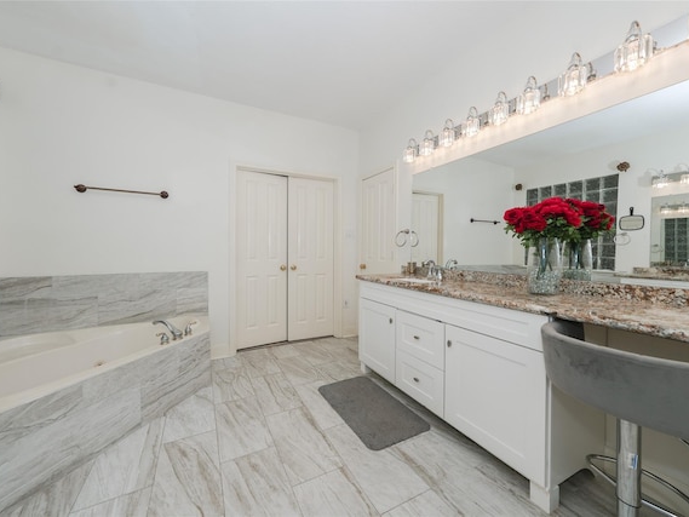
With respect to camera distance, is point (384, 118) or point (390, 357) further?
point (384, 118)

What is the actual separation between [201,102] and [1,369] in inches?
98.2

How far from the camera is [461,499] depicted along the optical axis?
120cm

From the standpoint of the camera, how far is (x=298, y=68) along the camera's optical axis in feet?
7.23

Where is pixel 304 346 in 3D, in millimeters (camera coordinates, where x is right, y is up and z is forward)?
(-466, -986, 3003)

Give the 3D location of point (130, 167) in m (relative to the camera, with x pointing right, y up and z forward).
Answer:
(-1.88, 0.79, 2.27)

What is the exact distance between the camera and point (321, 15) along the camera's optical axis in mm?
1688

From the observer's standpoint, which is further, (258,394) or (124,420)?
(258,394)

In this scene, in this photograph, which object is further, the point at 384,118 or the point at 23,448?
the point at 384,118

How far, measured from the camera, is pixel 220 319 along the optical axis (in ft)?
8.82

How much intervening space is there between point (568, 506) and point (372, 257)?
7.60 feet

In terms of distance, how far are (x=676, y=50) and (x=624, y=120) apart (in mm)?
268

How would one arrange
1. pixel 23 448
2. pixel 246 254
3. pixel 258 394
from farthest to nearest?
1. pixel 246 254
2. pixel 258 394
3. pixel 23 448

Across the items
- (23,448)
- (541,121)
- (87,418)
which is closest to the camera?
(23,448)

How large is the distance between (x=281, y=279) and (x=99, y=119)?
6.97 ft

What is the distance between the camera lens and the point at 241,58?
2.07 m

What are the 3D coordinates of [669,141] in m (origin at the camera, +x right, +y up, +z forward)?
(1.40, 0.51, 1.26)

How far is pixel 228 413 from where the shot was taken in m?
1.75

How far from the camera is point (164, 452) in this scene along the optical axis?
139 cm

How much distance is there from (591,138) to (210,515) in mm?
2505

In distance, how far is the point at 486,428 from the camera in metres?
1.35

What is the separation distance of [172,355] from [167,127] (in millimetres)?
2013

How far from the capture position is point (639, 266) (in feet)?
4.40
